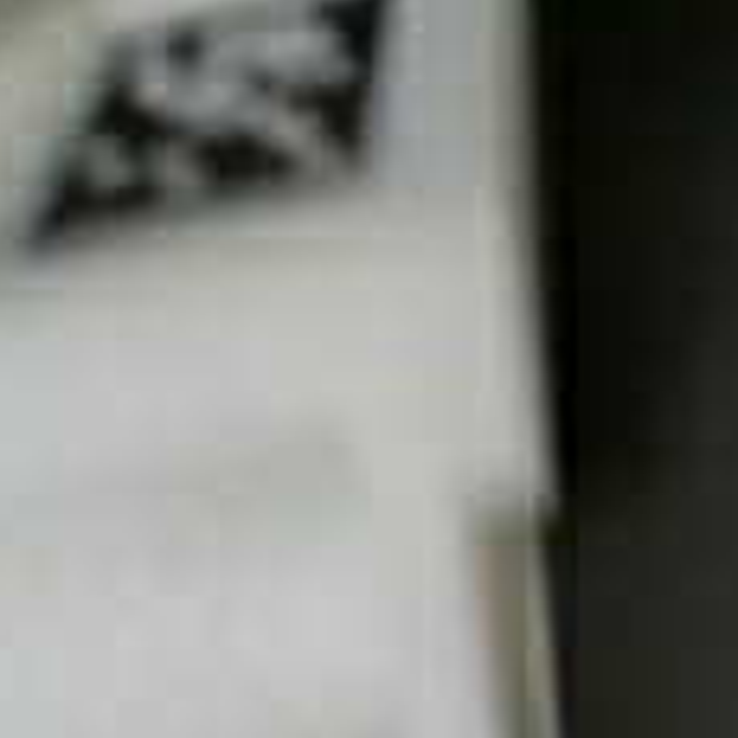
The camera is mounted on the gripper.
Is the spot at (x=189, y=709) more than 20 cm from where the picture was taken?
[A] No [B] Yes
A
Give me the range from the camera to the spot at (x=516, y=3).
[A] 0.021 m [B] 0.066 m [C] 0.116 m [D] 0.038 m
B
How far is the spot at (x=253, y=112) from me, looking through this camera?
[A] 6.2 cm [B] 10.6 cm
A
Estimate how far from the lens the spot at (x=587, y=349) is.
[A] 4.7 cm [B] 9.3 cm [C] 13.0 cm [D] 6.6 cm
B
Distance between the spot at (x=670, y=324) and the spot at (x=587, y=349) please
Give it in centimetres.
0.8 cm
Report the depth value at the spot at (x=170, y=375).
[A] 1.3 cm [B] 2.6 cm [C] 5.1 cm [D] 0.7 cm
C
